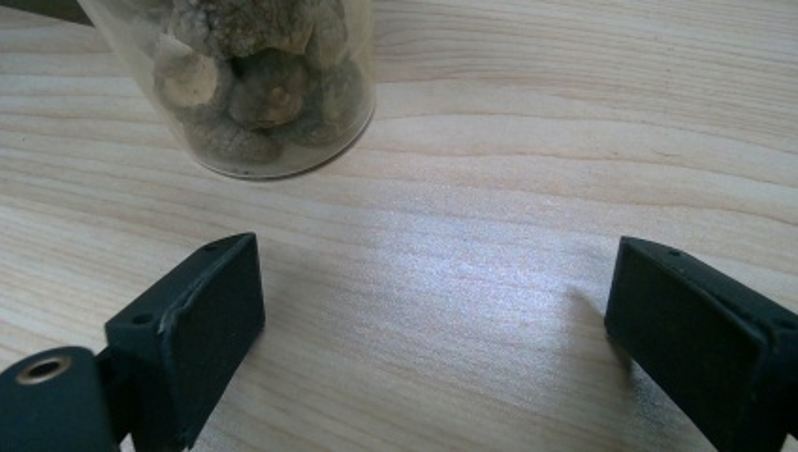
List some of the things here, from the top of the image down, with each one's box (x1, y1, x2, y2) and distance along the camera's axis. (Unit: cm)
clear plastic jar: [79, 0, 375, 179], 9.3 cm
dried brown mushroom: [305, 0, 348, 72], 9.4 cm
dried brown mushroom: [154, 34, 233, 121], 9.2 cm
dried brown mushroom: [228, 49, 309, 130], 9.5 cm
dried brown mushroom: [292, 60, 365, 145], 10.9 cm
dried brown mushroom: [184, 115, 280, 164], 10.5 cm

